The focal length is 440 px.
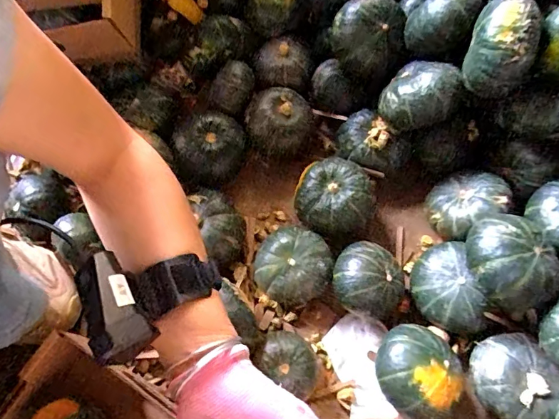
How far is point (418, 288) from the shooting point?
481 mm

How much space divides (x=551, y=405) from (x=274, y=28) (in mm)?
526

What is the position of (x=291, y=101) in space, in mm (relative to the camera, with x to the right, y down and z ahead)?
(15, -134, 547)

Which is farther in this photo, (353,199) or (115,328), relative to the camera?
(353,199)

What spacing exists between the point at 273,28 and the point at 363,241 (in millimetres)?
316

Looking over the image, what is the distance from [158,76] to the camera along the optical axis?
0.590m

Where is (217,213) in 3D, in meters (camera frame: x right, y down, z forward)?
(-0.071, 0.004, 0.499)

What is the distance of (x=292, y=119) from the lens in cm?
55.2

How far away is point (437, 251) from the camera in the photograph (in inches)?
19.09

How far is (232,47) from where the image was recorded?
0.563 metres

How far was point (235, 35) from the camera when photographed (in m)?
0.562

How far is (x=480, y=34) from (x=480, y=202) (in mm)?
171

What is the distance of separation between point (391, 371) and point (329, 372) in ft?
0.269

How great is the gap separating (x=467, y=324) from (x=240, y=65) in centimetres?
39.8

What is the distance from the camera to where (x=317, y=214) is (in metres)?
0.501

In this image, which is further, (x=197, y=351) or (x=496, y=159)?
(x=496, y=159)

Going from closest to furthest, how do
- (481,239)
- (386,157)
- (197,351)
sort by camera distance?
1. (197,351)
2. (481,239)
3. (386,157)

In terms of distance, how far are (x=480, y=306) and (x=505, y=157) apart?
16.8 centimetres

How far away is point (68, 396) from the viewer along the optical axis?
422 millimetres

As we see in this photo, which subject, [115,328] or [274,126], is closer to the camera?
[115,328]

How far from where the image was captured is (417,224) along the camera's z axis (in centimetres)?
53.9

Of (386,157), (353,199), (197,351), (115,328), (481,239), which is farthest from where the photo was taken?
(386,157)

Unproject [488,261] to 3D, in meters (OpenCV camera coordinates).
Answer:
(0.191, 0.048, 0.413)
